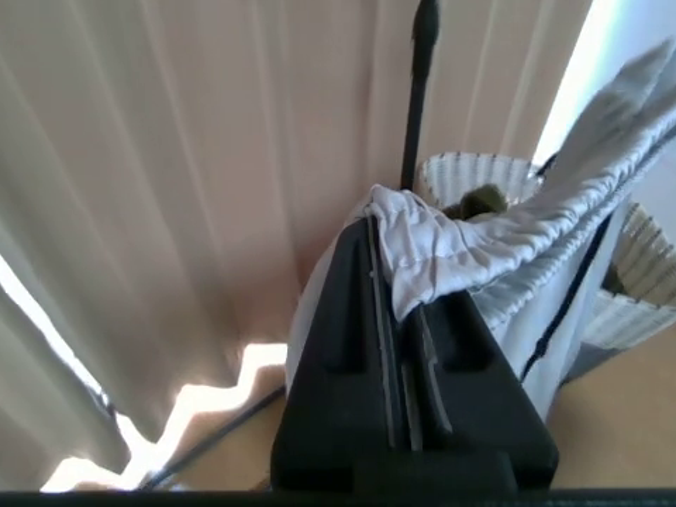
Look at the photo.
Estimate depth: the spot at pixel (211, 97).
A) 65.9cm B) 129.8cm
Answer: A
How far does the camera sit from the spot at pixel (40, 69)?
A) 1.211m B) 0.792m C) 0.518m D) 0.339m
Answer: C
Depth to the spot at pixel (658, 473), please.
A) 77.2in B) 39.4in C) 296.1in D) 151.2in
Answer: B
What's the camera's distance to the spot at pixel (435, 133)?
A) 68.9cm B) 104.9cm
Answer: B
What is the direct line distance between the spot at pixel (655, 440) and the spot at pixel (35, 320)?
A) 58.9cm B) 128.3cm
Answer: B
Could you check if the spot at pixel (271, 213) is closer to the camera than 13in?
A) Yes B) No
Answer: B
